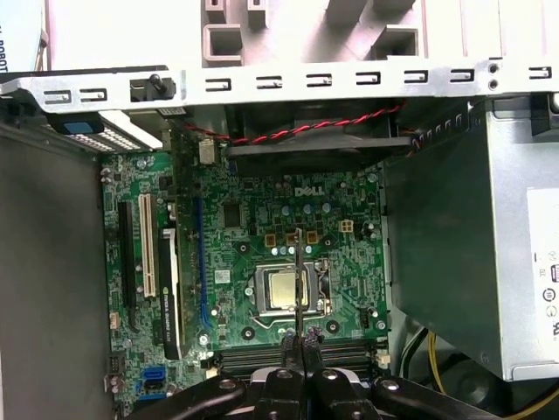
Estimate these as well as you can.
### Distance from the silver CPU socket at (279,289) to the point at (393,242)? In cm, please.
10.9 centimetres

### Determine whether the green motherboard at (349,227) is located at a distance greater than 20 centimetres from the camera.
Yep

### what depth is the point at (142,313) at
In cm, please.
29.9 centimetres

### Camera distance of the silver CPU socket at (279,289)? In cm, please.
30.0 centimetres

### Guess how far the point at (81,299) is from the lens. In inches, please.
10.4 inches

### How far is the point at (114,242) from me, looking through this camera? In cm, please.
30.0 centimetres

